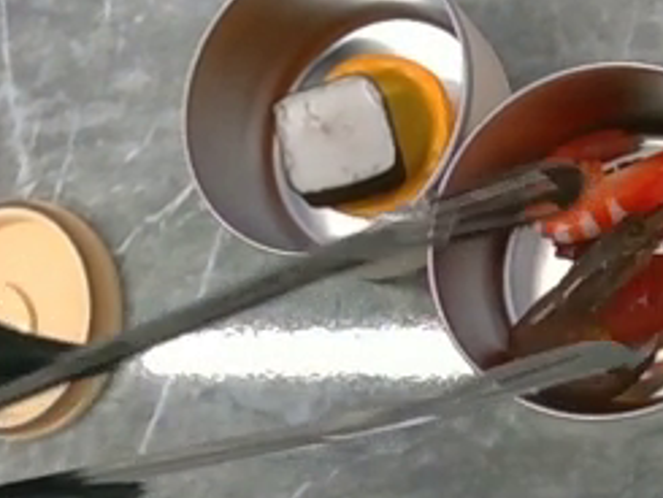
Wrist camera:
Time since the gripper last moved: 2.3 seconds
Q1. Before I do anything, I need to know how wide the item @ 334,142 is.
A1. Roughly 4.4 cm.

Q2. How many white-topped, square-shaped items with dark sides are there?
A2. There is one.

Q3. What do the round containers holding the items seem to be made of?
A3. They seem to be made of metal.

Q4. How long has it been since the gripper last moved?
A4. It has been 2.3 seconds since the gripper last moved.

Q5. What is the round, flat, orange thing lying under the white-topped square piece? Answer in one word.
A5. Slice

